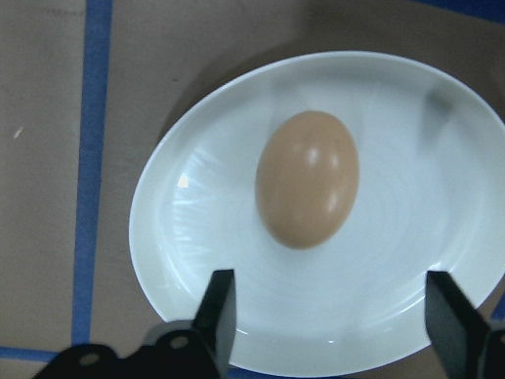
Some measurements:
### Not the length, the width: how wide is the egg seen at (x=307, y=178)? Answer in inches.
I'd estimate 1.9 inches.

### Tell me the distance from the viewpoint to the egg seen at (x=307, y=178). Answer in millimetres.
The egg seen at (x=307, y=178) sits about 208 millimetres away.

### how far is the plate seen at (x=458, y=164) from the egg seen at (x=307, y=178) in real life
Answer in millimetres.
About 73 millimetres.

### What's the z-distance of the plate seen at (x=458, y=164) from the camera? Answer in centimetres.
The plate seen at (x=458, y=164) sits about 21.5 centimetres away.

